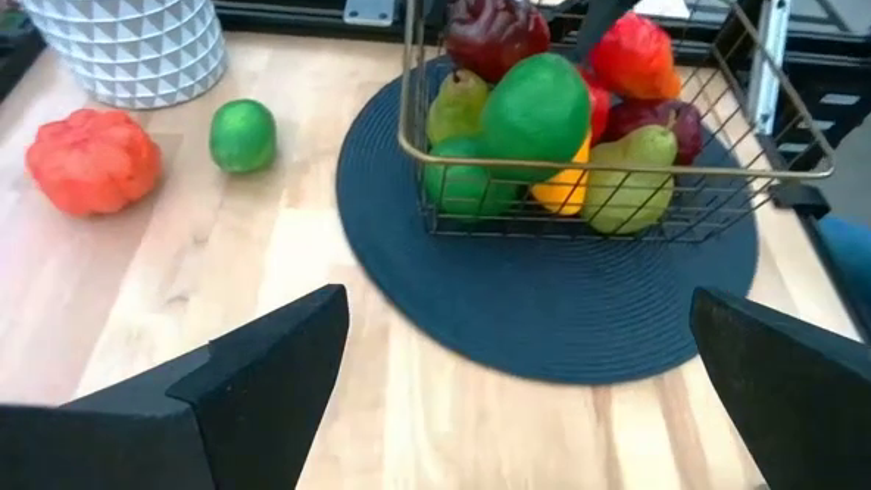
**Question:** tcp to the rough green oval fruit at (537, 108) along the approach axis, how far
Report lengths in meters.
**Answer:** 0.192 m from the fingertips.

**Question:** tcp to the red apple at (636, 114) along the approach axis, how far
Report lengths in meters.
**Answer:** 0.320 m from the fingertips.

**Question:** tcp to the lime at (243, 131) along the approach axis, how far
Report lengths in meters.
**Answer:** 0.275 m from the fingertips.

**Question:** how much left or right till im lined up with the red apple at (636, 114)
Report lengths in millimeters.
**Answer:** Just about 127 mm right.

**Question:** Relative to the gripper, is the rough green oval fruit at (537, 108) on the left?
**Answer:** No

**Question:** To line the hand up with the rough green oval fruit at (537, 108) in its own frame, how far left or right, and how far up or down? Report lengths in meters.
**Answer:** The alignment correction needed for the rough green oval fruit at (537, 108) in the gripper's frame is 0.026 m right and 0.027 m up.

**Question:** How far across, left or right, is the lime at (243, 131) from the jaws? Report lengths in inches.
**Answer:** 7.5 in left to line up with the lime at (243, 131).

